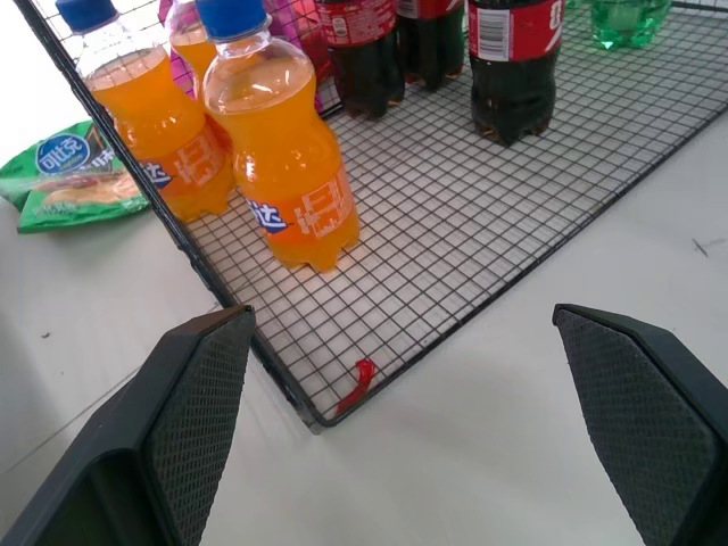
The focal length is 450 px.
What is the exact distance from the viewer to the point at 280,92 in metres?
0.21

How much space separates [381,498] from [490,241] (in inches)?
6.26

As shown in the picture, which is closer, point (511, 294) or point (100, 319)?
point (511, 294)

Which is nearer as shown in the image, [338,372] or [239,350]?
[239,350]

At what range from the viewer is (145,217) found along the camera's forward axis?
36.8 cm

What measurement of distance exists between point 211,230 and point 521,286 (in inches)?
9.00

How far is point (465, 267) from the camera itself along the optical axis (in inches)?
10.33

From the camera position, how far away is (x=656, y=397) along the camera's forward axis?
0.223 feet

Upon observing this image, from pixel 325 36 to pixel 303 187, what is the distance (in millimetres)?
172

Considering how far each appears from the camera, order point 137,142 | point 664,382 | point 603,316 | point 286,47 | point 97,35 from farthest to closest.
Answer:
point 137,142, point 97,35, point 286,47, point 603,316, point 664,382

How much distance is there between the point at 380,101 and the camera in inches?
14.65

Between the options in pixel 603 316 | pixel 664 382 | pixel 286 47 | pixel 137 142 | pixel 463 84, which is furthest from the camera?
pixel 463 84

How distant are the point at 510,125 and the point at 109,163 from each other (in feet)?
1.21

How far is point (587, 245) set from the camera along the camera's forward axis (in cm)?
25.3

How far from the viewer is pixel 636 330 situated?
0.254ft

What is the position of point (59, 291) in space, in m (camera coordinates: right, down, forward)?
(-0.229, 0.011, 0.333)

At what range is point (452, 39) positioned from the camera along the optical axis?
0.37m

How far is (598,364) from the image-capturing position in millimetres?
85

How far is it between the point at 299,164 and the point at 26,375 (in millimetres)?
227

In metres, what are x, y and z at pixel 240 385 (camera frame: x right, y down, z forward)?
(-0.026, 0.022, 0.093)

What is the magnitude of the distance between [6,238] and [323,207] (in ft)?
1.10

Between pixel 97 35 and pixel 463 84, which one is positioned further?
pixel 463 84

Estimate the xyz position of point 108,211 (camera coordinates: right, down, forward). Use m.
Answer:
(-0.206, -0.054, 0.359)
